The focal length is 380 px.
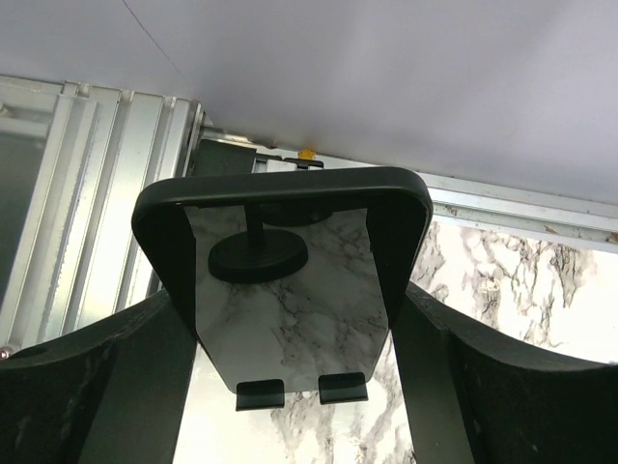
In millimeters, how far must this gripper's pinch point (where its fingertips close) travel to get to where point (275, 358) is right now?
39

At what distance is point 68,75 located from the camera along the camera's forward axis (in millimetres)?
247

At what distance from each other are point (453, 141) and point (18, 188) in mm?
280

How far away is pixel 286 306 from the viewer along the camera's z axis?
12.3 centimetres

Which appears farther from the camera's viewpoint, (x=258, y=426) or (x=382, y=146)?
(x=382, y=146)

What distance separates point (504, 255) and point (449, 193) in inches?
2.22

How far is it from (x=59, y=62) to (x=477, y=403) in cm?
28.2

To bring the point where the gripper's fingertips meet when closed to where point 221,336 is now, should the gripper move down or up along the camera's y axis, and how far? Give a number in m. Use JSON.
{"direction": "down", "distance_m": 0.019}

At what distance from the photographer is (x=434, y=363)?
0.093 meters

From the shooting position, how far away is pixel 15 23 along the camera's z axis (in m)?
0.196

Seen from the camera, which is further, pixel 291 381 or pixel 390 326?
pixel 291 381

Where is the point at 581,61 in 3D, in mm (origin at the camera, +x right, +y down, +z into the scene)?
(105, -68, 146)

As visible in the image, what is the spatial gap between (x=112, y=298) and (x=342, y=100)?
0.186 m

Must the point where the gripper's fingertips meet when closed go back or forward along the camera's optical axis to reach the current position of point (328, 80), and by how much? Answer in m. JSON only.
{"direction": "forward", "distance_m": 0.043}

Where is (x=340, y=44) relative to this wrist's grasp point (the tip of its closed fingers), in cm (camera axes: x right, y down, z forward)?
(1.9, -10.2, 1.4)

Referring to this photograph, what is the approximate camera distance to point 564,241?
0.827 feet

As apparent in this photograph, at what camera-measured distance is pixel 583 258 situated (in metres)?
0.245

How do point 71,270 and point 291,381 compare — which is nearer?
point 291,381

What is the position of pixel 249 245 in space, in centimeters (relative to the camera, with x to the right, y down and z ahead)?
(-1.5, 0.2, 9.3)

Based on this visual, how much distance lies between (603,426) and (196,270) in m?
0.088

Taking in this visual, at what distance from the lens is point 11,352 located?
0.227 metres

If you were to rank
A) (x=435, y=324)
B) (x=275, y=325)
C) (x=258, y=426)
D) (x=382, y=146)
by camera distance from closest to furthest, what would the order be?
1. (x=435, y=324)
2. (x=275, y=325)
3. (x=258, y=426)
4. (x=382, y=146)

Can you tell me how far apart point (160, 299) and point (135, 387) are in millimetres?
29

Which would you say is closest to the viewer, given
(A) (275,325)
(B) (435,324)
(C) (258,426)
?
(B) (435,324)

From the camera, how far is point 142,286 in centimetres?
24.1

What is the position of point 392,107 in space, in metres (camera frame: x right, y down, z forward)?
(0.044, -0.070, 0.206)

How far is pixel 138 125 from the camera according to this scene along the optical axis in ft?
0.835
